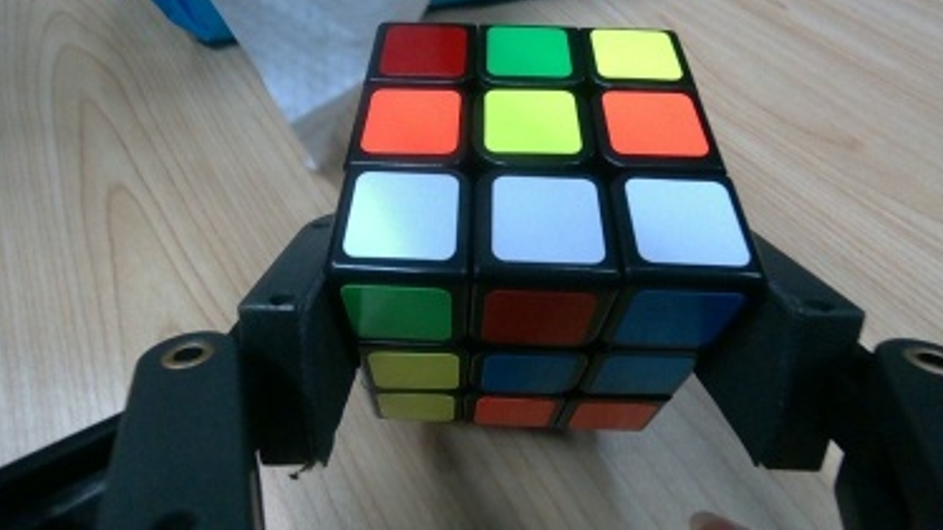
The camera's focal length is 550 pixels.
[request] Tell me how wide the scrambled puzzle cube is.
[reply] 52 mm
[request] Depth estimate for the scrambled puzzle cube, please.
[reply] 65 mm
